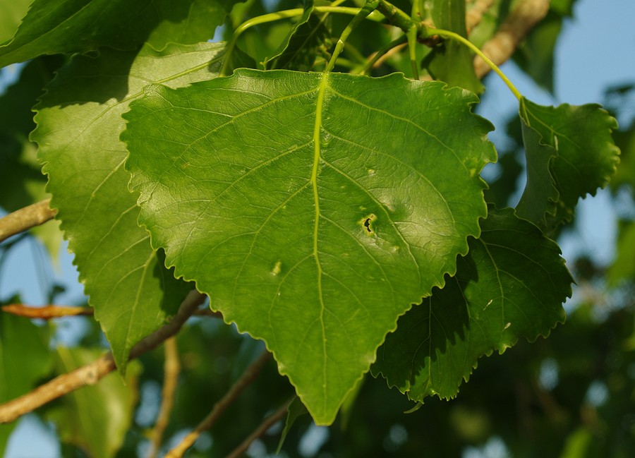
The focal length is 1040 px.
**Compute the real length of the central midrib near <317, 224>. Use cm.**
~7.6 centimeters

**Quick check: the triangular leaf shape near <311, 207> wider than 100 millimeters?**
no

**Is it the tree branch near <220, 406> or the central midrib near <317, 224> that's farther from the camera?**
the tree branch

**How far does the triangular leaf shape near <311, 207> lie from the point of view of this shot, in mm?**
~227 millimeters

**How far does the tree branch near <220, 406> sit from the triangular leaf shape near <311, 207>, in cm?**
~14.3 centimeters

